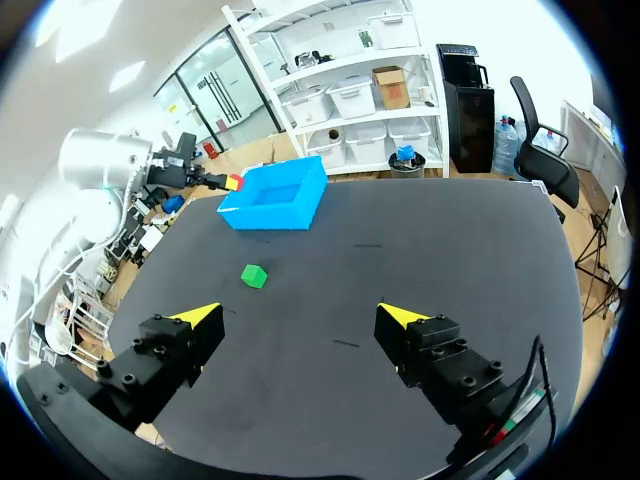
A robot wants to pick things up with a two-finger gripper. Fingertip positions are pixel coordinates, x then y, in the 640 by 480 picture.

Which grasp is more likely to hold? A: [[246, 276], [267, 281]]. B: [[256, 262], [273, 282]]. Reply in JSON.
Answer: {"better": "A", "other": "slips"}

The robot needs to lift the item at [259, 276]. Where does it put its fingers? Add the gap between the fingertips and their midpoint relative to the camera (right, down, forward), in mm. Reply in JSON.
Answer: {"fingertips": [[240, 282], [274, 276]], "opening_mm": 75, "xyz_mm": [-93, 83, 369]}

